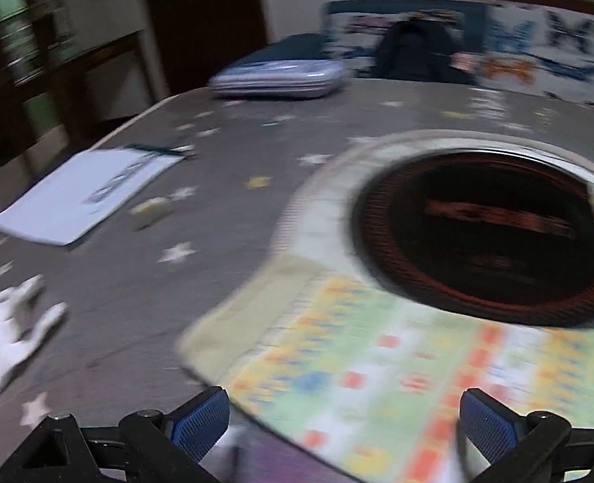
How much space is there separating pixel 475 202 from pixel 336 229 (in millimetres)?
113

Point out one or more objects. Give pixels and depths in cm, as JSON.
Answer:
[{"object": "grey star-printed table", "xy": [135, 259], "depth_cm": 30.7}, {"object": "round black cooktop", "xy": [480, 237], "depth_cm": 26.2}]

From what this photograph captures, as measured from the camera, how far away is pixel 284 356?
198mm

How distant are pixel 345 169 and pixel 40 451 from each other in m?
0.33

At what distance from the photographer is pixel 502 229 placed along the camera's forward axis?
0.868 ft

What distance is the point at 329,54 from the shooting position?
1676mm

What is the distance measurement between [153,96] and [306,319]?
2.77m

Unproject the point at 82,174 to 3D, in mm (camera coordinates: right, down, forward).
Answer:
(-293, -98, 495)

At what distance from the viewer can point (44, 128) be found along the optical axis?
10.348 feet

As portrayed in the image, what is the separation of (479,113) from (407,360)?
1.182 feet

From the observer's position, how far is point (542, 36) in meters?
1.30

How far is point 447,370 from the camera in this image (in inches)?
7.11

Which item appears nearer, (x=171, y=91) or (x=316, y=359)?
(x=316, y=359)

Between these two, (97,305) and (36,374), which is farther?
(97,305)

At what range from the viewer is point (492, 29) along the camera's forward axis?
1.42 metres

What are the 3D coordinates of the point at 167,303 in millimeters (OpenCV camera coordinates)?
(-87, 39, 259)

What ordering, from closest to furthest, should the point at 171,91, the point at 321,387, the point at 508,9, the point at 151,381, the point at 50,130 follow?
the point at 321,387, the point at 151,381, the point at 508,9, the point at 171,91, the point at 50,130

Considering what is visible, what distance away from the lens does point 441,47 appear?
1.24m
